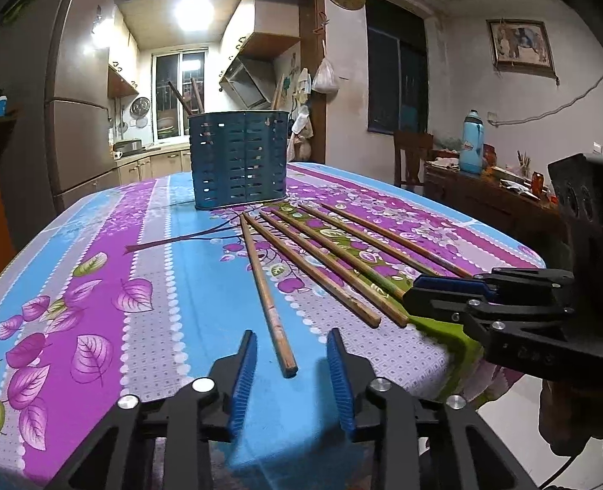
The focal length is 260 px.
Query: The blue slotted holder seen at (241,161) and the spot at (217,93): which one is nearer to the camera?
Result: blue slotted holder seen at (241,161)
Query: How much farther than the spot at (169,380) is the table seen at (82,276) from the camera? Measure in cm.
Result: 7.8
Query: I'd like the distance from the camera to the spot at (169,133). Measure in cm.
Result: 299.3
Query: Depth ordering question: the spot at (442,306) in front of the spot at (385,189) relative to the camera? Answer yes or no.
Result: Yes
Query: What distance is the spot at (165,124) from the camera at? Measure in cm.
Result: 291.9
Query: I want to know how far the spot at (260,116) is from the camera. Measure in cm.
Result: 32.3
